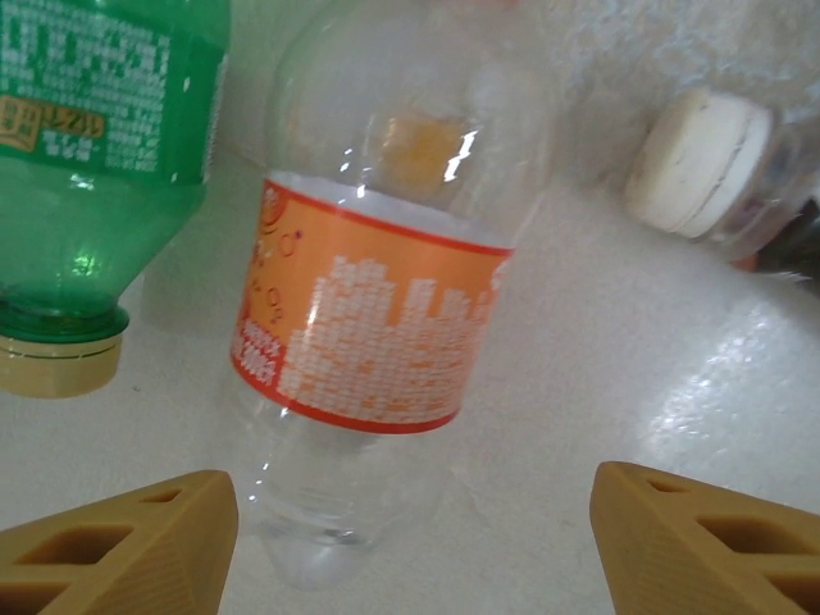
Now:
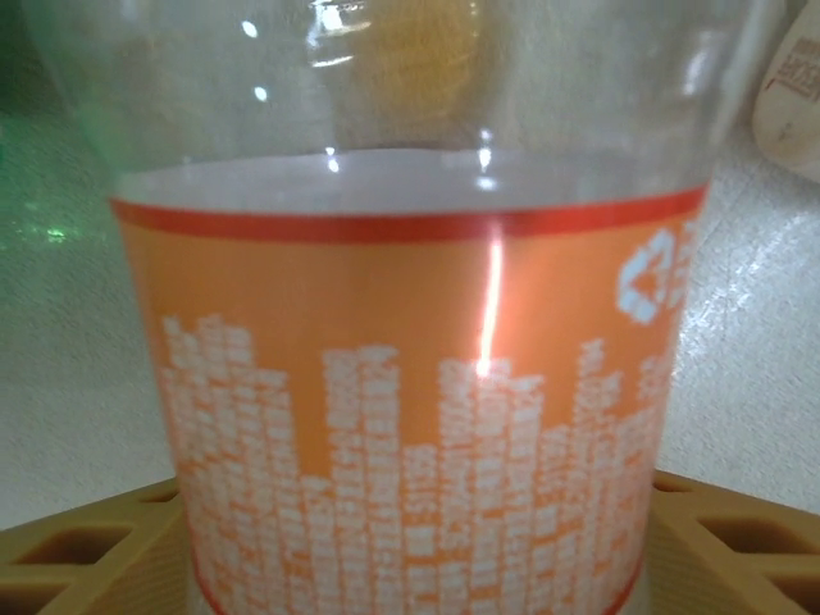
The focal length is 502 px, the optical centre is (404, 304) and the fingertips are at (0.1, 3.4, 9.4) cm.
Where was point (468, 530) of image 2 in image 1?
[433, 355]
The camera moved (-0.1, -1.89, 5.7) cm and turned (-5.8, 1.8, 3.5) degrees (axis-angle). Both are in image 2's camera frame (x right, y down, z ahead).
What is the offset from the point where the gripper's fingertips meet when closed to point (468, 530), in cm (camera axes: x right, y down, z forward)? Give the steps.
Match in image 1: (433, 355)
Lens distortion: small
With the camera's turn undone = (433, 355) rotated by (5.8, -1.8, -3.5) degrees = (419, 303)
Shift in y = 303 − 530 = -227 px
Pixels from centre = 303 − 304 = -1 px
Depth = (focal length × move down − pixels from centre × move ahead) ÷ shift = (502 × (-1.89) − (-1) × 5.7) ÷ (-227) = (-948.78 − (-5.7)) ÷ (-227) = -943.08 ÷ (-227) = 4.2 cm
Right of the camera = (x − centre x) × depth ÷ focal length = (468 − 404) × 4.2 ÷ 502 = 0.5 cm
Down from the camera = (y − centre y) × depth ÷ focal length = (530 − 304) × 4.2 ÷ 502 = 1.9 cm
Offset = (right, down, depth) − fingertips = (0.5, 1.9, 4.2) − (0.1, 3.4, 9.4) = (0.4, -1.5, -5.2) cm
Is that point where the fingertips would close? no
